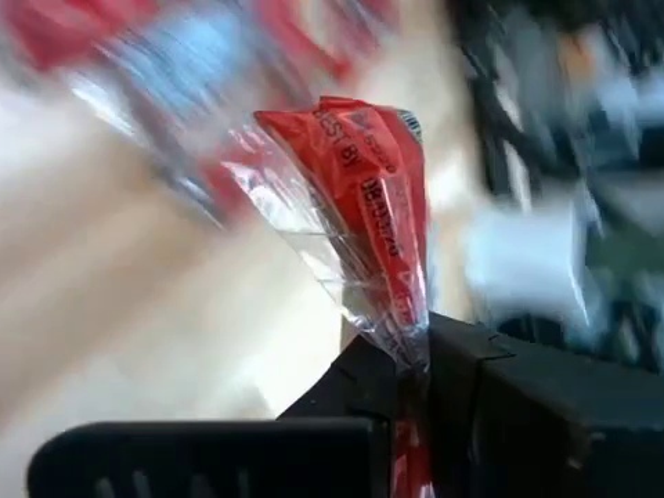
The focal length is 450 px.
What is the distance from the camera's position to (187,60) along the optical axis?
0.240m

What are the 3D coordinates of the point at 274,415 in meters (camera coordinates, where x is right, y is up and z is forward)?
(-0.040, -0.118, 0.318)

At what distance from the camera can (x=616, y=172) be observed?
1.692 ft

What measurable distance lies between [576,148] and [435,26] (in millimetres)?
230

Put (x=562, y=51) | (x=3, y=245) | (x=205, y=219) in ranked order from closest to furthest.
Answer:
(x=3, y=245) → (x=205, y=219) → (x=562, y=51)

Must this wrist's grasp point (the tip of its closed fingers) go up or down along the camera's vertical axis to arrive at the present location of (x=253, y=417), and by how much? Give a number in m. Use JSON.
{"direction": "down", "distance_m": 0.092}

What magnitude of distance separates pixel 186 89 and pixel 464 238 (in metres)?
0.419

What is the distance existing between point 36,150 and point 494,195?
1.878 feet

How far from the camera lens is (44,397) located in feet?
0.658

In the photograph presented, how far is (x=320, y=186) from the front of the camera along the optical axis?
0.092 m

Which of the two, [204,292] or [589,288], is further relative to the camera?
[589,288]

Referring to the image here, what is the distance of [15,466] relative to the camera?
193mm

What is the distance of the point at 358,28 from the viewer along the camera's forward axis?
370 millimetres

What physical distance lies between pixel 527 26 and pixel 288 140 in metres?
0.524

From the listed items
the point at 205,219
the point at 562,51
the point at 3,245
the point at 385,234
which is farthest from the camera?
the point at 562,51

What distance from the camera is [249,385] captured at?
0.298 meters

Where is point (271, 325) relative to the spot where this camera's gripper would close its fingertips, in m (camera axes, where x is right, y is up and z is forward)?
(-0.057, -0.033, 0.203)

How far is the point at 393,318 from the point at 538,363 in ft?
0.102

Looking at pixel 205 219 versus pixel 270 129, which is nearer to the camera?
pixel 270 129

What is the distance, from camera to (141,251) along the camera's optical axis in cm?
23.0

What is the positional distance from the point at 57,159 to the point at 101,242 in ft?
0.133

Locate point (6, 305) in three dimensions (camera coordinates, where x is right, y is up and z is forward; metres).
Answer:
(-0.132, -0.023, 0.187)

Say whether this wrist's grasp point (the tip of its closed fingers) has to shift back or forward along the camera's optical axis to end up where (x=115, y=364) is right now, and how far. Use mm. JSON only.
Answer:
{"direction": "forward", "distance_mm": 116}

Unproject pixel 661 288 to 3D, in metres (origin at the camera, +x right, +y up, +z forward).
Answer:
(0.373, -0.044, 0.481)

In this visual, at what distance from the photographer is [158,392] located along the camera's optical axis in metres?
0.245

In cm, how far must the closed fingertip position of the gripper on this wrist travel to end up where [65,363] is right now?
17.1

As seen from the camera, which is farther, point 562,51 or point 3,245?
point 562,51
